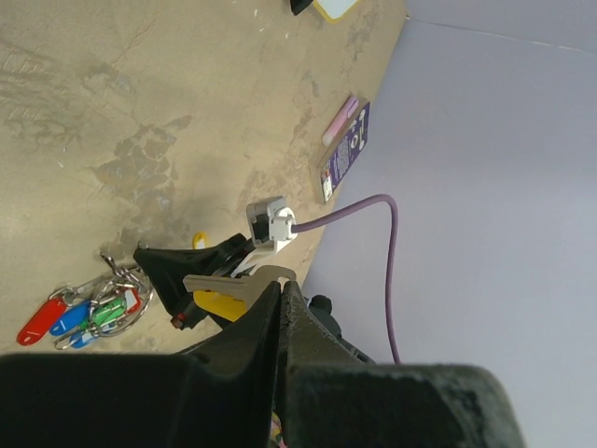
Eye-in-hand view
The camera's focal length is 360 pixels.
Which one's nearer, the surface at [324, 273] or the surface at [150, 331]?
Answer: The surface at [150, 331]
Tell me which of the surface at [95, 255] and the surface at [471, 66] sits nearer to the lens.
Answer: The surface at [95, 255]
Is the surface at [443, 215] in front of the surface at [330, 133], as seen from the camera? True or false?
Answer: False
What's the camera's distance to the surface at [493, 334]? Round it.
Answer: Around 79 centimeters
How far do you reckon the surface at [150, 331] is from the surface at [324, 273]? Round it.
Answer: Around 54 centimeters
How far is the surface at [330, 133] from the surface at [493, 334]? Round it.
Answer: Around 56 centimeters
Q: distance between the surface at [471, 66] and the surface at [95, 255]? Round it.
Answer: Around 82 centimeters
